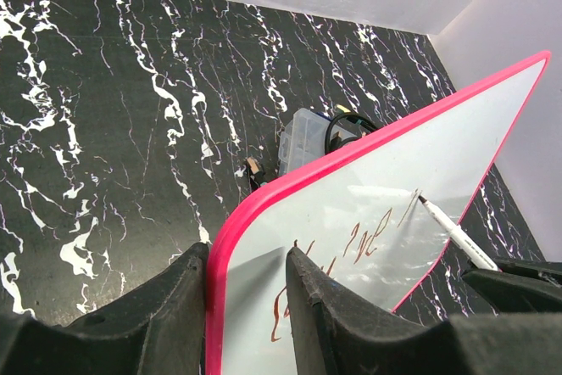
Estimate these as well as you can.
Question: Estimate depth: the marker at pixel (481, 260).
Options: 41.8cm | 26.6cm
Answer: 26.6cm

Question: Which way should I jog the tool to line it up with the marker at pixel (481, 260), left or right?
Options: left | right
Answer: right

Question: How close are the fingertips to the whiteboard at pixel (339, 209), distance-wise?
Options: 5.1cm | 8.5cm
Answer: 5.1cm

